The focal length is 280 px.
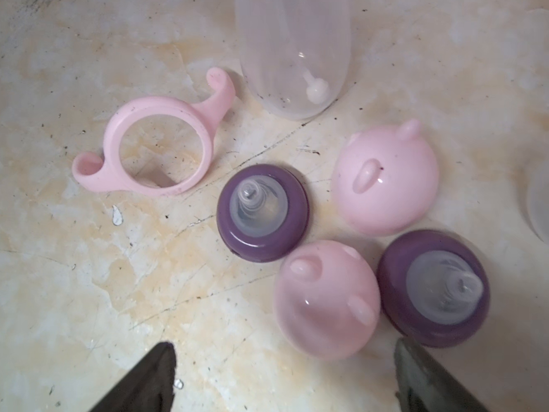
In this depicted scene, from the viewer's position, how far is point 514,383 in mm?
166

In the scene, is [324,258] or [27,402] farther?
[27,402]

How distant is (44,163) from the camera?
9.72 inches

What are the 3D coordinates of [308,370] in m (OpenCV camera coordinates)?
(0.023, 0.100, 0.181)

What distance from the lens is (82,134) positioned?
0.820 ft

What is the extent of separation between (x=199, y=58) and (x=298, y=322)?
0.745 feet

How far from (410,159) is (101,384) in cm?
24.6

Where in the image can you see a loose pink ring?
(148, 152)

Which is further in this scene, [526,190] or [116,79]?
[116,79]

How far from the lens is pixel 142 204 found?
225mm

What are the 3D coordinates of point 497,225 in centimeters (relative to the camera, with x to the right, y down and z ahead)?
(15.7, 1.3, 19.0)

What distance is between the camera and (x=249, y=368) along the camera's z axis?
0.610 ft

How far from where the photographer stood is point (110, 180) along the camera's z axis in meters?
0.20

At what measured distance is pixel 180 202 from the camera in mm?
222

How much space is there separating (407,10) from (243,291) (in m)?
0.26

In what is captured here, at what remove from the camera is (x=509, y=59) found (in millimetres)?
219

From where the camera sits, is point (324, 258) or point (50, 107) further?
point (50, 107)

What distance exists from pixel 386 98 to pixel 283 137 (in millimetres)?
89
